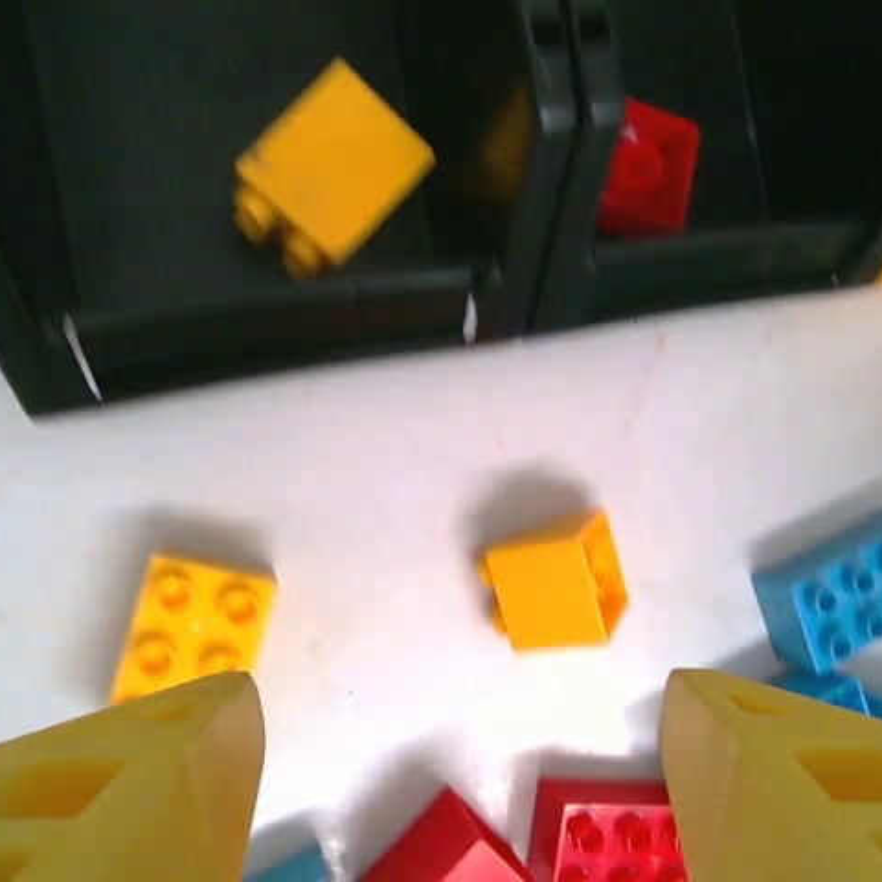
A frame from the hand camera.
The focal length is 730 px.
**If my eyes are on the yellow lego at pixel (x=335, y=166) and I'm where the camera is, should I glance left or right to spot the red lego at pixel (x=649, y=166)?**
right

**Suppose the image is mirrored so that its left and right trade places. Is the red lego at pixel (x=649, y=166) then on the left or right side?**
left

